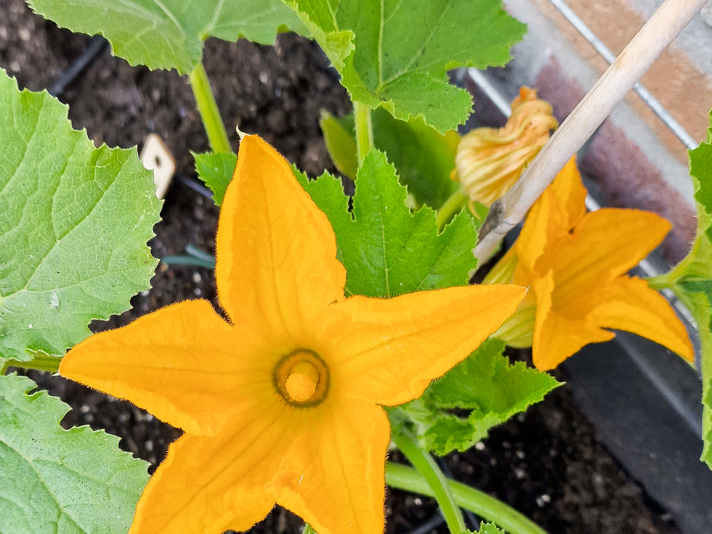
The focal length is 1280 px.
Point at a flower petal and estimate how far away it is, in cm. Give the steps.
Position in the image: (274, 249)
Edge pixels: (252, 137), (293, 342)
Size in pixels = √((293 - 252)² + (342 - 137)²) = 209 px
Real size ≈ 5.9 cm
Distance from the camera = focal length × real size / size in pixels = 1280 × 5.9 / 209 = 36.1 cm
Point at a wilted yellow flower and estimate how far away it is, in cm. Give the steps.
Position in the image: (504, 148)
Edge pixels: (465, 191), (545, 100)
Size in pixels = √((545 - 465)² + (191 - 100)²) = 121 px
Real size ≈ 4.6 cm
Distance from the camera = focal length × real size / size in pixels = 1280 × 4.6 / 121 = 48.7 cm
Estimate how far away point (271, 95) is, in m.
0.701
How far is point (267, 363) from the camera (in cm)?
39.2
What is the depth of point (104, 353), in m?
0.334
